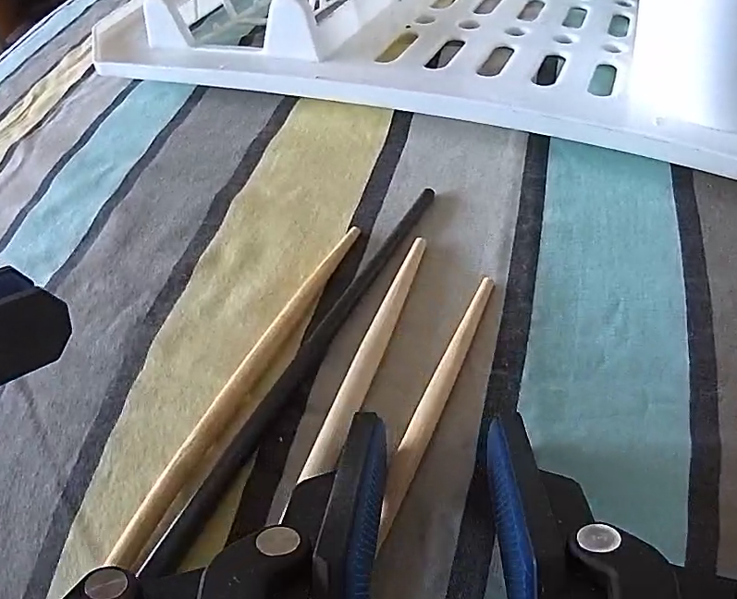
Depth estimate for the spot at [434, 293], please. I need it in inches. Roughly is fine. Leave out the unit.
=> 6
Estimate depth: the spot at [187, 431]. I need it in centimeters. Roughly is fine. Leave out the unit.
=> 14
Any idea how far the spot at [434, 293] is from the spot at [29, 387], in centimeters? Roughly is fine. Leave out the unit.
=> 13
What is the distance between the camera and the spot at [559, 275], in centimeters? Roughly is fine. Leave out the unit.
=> 16
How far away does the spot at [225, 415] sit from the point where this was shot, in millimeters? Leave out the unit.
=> 141
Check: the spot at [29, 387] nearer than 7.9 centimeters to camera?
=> No.
